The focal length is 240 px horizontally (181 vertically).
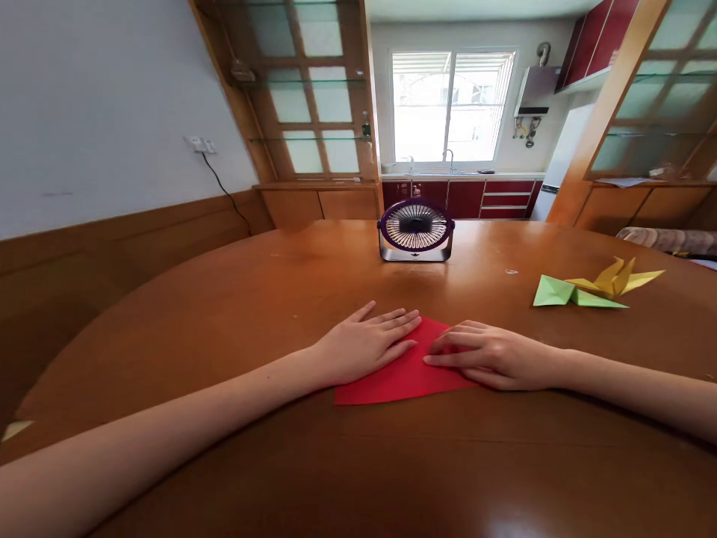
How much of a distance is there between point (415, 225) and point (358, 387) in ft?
1.320

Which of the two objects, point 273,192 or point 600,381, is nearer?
point 600,381

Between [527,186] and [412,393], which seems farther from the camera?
[527,186]

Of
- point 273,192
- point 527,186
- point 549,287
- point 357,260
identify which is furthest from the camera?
point 527,186

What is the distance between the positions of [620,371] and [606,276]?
0.243 m

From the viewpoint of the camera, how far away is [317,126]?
1799mm

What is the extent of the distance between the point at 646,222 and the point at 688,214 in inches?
10.60

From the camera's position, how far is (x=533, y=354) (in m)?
0.202

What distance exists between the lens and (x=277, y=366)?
24.2 cm

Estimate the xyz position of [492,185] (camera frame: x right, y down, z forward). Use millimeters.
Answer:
(1753, -1456, 2834)

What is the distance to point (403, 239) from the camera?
1.687 feet

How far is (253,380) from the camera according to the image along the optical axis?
0.232 meters

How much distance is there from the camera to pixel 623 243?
589 millimetres

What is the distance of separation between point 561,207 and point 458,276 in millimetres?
1817

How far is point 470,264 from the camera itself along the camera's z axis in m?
0.499

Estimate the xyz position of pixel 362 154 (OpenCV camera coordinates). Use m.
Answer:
(0.044, -1.089, 1.741)

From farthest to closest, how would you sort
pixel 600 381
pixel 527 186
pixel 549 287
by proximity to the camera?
pixel 527 186 > pixel 549 287 > pixel 600 381

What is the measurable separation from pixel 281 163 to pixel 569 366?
2.281 m

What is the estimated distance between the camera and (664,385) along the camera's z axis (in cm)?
15.0

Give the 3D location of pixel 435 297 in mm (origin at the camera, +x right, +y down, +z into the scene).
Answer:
(134, 64, 390)

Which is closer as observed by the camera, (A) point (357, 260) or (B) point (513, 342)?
(B) point (513, 342)

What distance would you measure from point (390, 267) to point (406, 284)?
87 millimetres

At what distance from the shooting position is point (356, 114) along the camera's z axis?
1.575 meters
